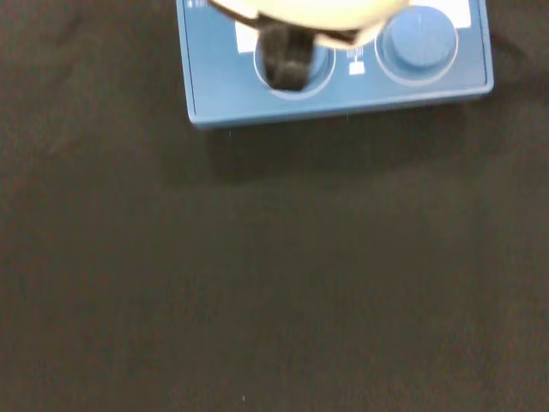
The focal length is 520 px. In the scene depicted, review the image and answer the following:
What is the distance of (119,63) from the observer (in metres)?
0.315

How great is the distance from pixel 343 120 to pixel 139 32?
0.136 metres

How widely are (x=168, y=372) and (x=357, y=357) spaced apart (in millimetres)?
91

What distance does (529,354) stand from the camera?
0.253m

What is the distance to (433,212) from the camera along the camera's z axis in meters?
0.280

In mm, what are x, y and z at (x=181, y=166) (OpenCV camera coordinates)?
(-53, -23, 293)

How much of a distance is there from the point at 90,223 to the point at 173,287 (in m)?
0.059

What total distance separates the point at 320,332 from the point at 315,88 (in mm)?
125

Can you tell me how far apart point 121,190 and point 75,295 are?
6.0 centimetres

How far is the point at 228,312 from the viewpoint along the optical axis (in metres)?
0.263

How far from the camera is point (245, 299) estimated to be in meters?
0.265

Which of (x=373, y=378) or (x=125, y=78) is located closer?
(x=373, y=378)

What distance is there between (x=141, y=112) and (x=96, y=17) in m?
0.072

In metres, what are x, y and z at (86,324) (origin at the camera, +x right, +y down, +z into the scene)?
(-0.095, 0.059, 0.263)

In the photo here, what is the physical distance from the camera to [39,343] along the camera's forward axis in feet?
0.855

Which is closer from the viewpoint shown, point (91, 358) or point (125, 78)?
point (91, 358)

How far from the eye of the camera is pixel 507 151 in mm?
291

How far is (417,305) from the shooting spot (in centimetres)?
26.2

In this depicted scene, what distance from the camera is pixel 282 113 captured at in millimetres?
275

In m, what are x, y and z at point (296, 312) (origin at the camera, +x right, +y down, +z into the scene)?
(0.010, 0.053, 0.262)
